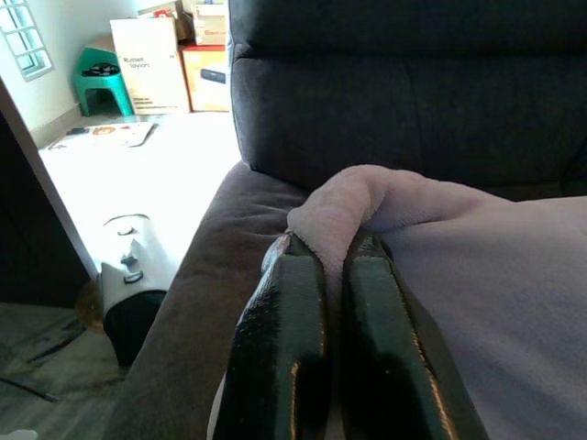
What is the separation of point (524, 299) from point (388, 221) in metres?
0.038

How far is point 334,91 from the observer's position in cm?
57.4

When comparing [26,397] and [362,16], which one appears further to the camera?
[26,397]

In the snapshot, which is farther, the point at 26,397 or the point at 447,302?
the point at 26,397

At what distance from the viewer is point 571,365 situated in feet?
0.260

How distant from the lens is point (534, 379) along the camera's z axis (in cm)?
8.0

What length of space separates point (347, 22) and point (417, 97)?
15.4 cm

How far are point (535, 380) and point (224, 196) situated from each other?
0.561 m

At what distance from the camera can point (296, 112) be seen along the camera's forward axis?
58.1 centimetres

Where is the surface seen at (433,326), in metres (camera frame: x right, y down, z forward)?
(0.023, 0.018, 0.063)

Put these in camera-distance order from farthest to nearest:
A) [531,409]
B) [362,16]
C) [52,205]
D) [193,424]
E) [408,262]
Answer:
[52,205] → [362,16] → [193,424] → [408,262] → [531,409]

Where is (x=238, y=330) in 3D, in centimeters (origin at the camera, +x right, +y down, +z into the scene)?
(-1.0, 1.9, 6.3)

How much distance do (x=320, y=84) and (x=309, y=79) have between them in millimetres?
19

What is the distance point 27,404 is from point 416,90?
109.3 cm

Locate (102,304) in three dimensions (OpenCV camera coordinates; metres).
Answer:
(-0.473, 0.207, 0.898)

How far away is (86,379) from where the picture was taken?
3.082ft

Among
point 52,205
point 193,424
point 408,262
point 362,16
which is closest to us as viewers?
point 408,262

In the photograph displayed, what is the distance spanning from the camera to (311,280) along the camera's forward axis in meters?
0.066

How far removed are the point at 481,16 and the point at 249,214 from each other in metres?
0.439

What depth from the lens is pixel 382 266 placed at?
72 mm

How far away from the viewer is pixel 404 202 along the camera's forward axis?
10.7cm

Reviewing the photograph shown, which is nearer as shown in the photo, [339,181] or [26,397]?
[339,181]

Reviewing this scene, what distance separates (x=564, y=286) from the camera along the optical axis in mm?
86
